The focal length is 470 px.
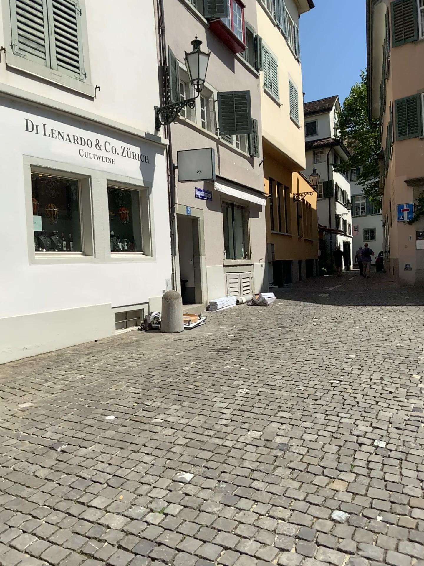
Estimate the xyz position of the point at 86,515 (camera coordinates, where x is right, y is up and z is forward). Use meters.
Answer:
(-0.68, -1.25, 2.52)

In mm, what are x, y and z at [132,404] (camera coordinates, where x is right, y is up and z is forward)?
(-745, -1142, 4367)

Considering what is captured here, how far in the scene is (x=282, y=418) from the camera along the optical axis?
3857 millimetres

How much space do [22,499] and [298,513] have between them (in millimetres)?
1563

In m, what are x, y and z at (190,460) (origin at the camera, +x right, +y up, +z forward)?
(-0.15, -1.19, 3.13)

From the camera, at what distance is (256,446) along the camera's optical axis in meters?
3.32

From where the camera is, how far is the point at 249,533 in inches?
92.4

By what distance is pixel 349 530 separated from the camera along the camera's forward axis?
236 centimetres

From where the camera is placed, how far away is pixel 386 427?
3635 millimetres

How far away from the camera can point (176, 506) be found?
2.58 meters

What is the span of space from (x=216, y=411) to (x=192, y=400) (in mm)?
418

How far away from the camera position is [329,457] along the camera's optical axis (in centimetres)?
312

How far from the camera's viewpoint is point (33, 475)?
2.99 meters

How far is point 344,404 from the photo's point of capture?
4.13 m
